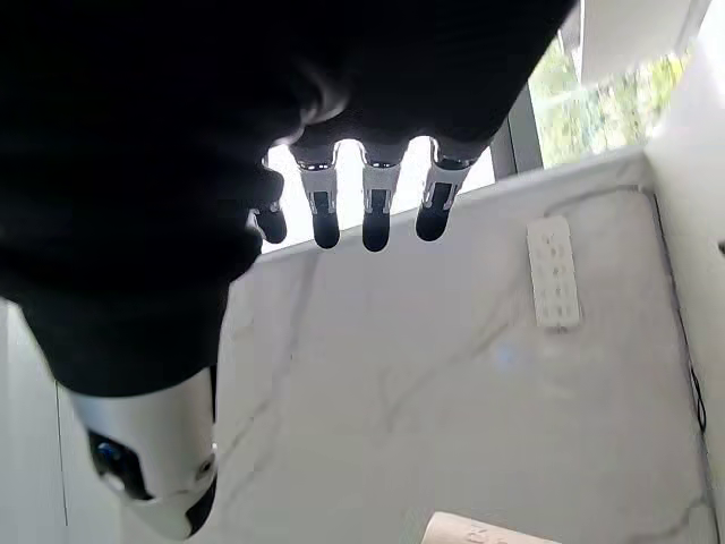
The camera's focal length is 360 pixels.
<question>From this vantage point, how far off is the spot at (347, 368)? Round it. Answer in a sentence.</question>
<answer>In this image, the depth of the spot at (347, 368) is roughly 0.90 meters.</answer>
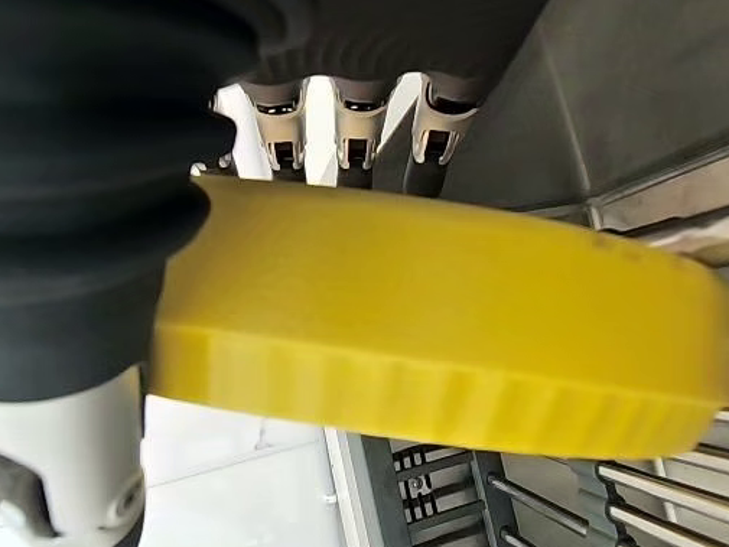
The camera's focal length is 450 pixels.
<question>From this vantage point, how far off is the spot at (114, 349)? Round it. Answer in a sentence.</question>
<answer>In this image, the depth of the spot at (114, 349) is roughly 0.06 meters.</answer>
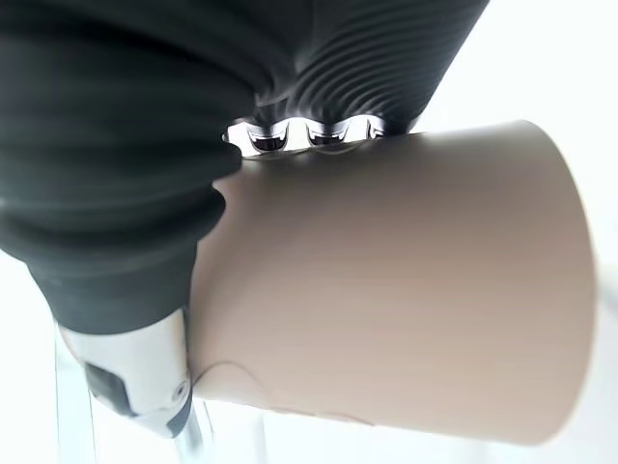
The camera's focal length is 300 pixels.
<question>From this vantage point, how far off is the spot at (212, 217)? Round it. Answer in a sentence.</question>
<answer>In this image, the depth of the spot at (212, 217) is roughly 0.06 meters.</answer>
